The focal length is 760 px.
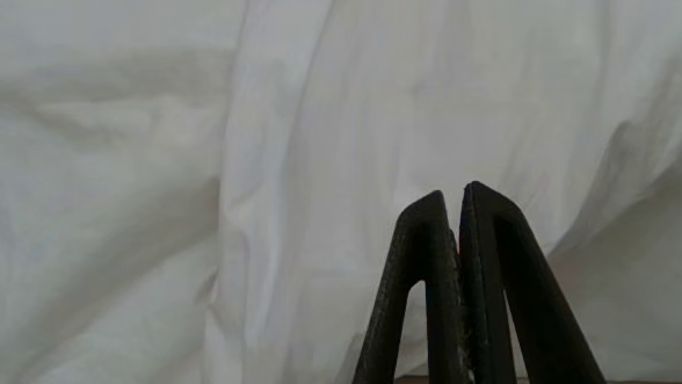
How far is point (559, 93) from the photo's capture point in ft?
1.240

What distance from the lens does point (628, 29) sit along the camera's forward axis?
1.226 ft

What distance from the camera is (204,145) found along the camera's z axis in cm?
43.4

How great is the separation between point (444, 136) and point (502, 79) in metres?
0.044

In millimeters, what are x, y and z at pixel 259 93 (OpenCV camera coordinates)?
(-44, -52, 413)

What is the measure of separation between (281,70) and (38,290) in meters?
0.200

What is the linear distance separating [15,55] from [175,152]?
11.2cm

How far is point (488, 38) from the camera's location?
408 mm

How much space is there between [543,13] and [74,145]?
27.4 centimetres

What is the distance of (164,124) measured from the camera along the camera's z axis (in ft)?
1.437

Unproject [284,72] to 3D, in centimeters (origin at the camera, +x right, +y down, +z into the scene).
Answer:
(-3.0, -6.4, 41.6)

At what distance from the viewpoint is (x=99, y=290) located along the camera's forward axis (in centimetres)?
45.6

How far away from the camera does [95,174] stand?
1.474 feet

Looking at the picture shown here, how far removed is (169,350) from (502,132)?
233mm

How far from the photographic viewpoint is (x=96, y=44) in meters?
0.446

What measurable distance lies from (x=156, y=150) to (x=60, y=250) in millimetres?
86

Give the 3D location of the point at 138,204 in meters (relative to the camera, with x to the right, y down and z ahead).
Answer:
(-0.117, 0.008, 0.446)

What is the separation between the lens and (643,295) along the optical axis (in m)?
0.464
